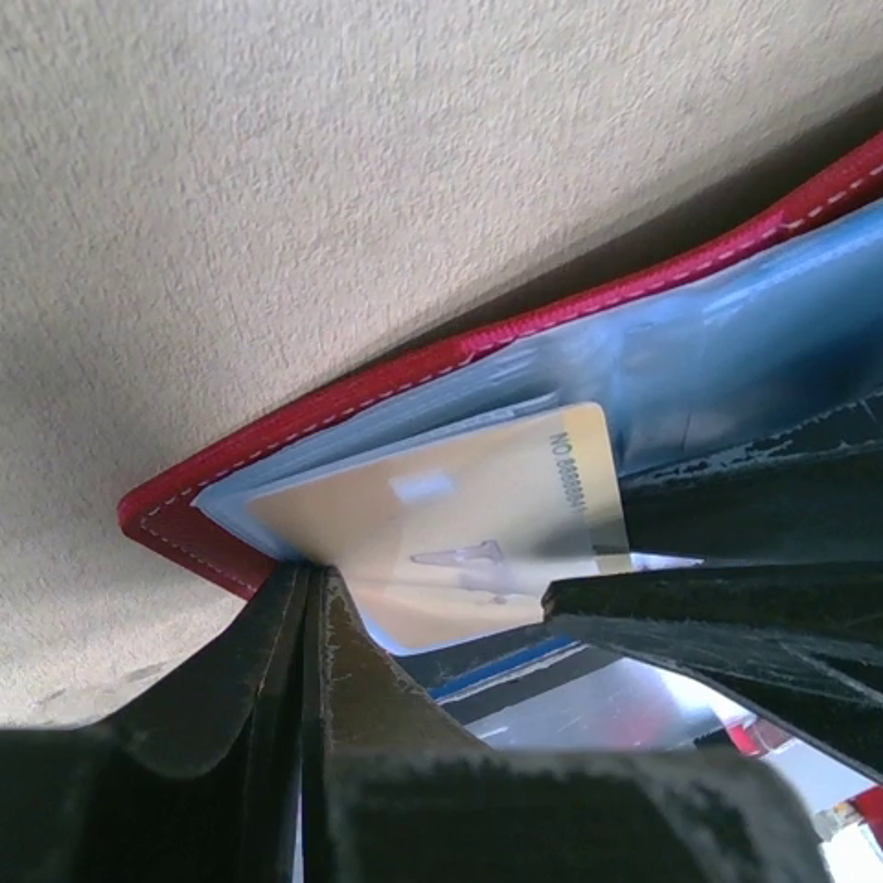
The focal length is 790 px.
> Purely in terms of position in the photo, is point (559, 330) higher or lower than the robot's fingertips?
higher
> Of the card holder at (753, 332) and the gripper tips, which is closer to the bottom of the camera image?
the gripper tips
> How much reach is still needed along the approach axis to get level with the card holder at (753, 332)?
0.016 meters
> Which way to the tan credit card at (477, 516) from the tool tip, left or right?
right
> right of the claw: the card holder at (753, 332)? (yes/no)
yes
